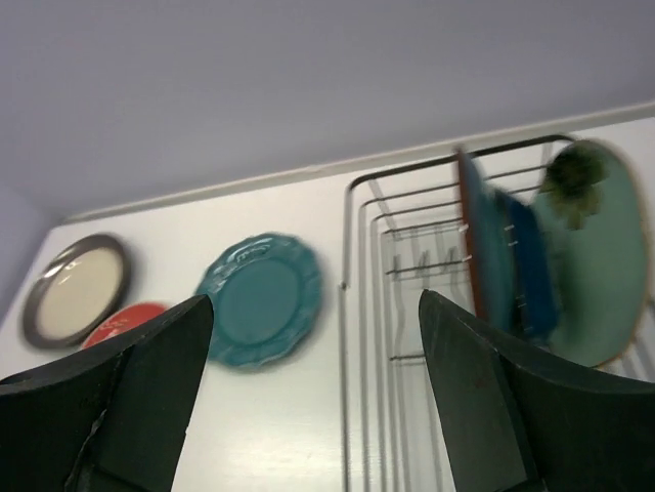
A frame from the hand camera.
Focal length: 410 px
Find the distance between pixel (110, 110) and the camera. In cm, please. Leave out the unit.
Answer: 61.9
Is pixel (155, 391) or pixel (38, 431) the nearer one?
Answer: pixel (38, 431)
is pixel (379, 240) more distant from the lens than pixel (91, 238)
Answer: nope
